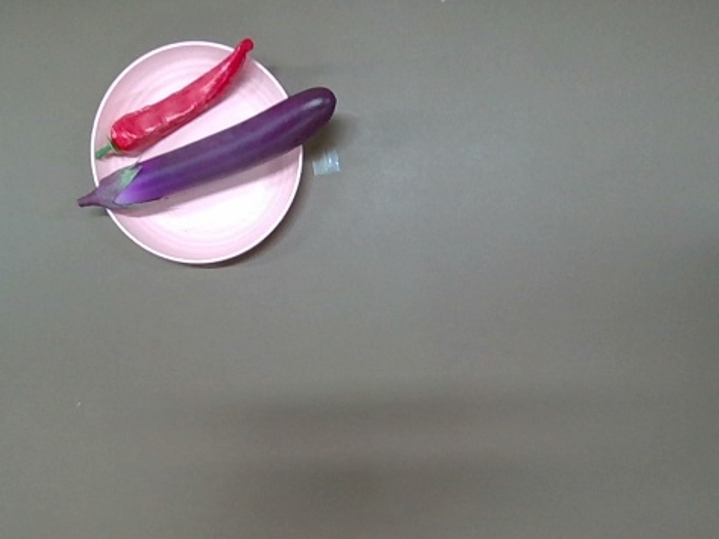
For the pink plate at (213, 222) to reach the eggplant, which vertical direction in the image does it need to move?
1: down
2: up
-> 2
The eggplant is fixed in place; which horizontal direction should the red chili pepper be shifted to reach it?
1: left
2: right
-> 2
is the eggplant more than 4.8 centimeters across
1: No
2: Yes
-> 1
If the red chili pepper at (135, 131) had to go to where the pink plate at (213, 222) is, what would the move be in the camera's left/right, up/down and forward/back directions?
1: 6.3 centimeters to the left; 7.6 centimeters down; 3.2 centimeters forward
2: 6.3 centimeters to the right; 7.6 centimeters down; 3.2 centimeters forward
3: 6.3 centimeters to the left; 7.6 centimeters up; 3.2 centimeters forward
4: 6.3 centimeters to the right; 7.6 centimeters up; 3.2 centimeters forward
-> 2
